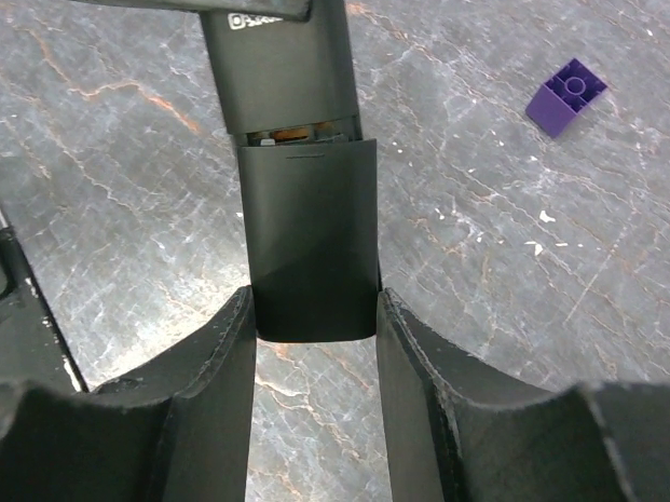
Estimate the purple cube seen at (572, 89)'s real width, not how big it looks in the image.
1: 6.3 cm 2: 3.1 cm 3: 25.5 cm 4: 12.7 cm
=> 2
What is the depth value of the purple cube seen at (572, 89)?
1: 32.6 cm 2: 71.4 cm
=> 1
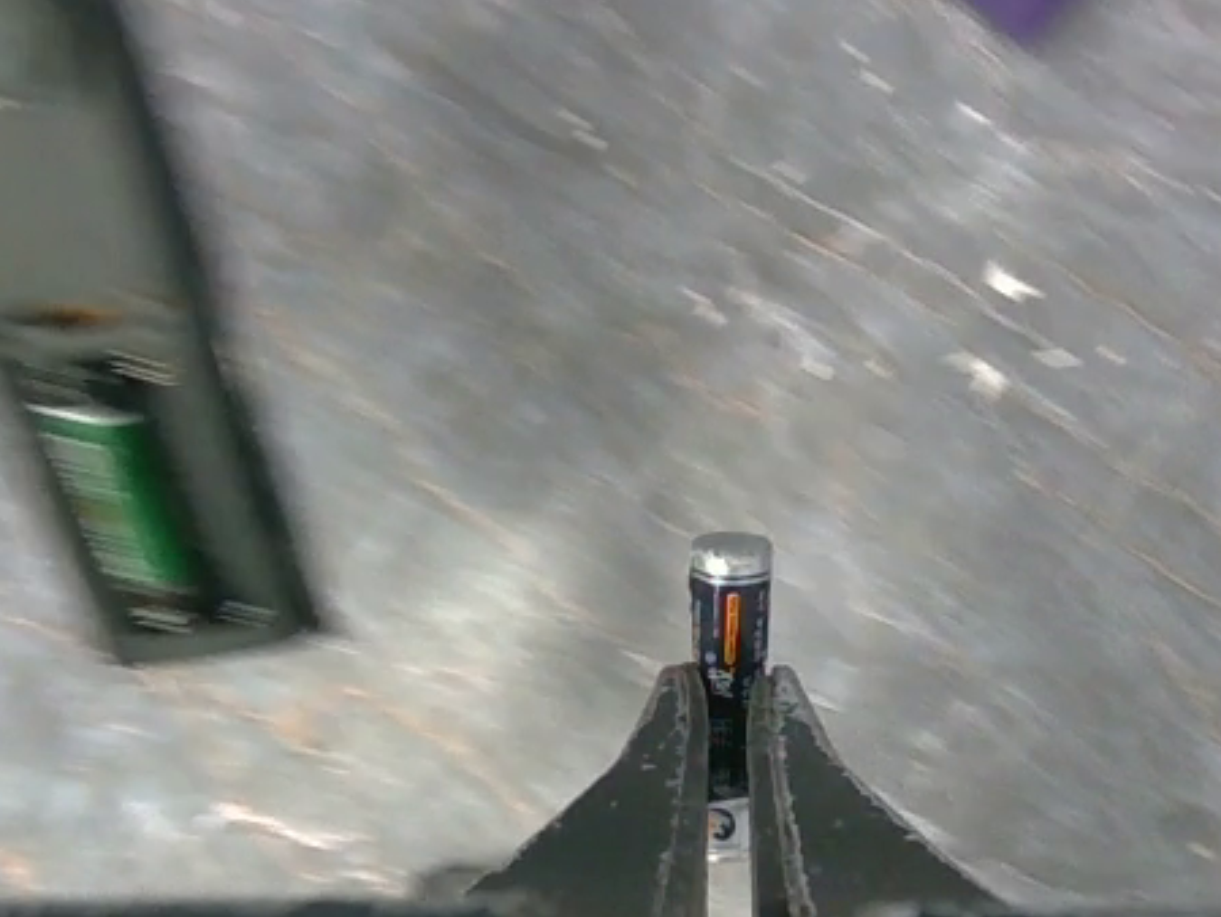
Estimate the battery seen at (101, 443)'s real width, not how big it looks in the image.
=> 1.4 cm.
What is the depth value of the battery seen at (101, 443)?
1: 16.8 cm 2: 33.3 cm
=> 1
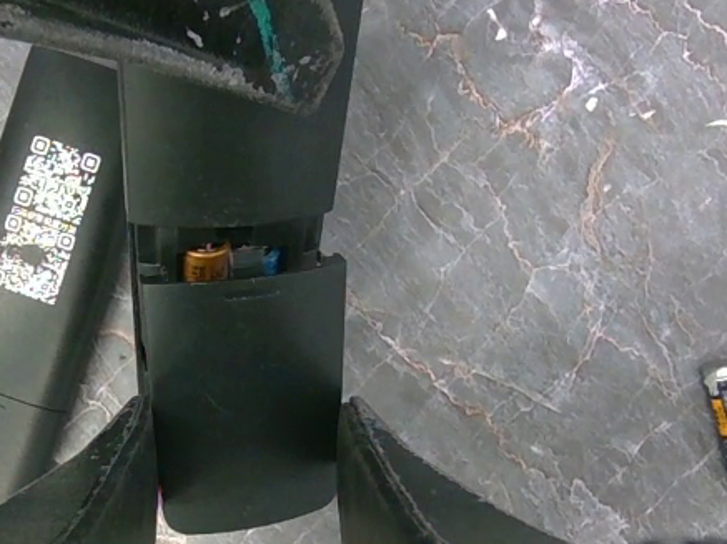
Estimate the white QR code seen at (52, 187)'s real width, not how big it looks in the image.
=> 1.7 cm.
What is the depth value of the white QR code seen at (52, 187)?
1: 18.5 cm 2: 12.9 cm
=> 1
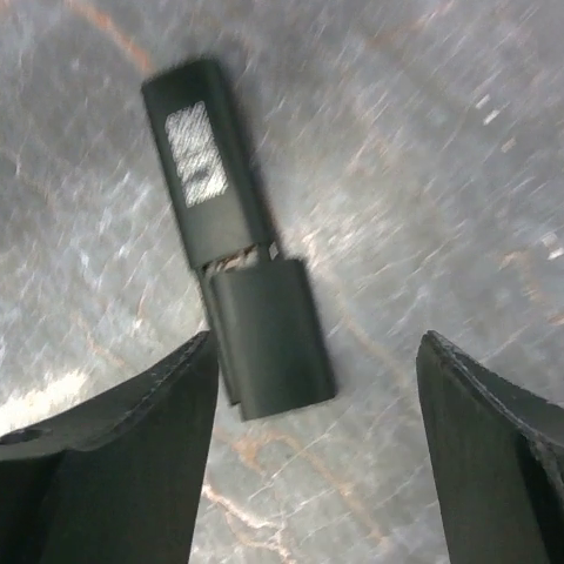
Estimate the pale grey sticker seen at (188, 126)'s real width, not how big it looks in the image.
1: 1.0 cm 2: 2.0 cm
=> 2
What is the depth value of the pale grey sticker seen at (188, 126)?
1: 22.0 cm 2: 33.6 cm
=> 1
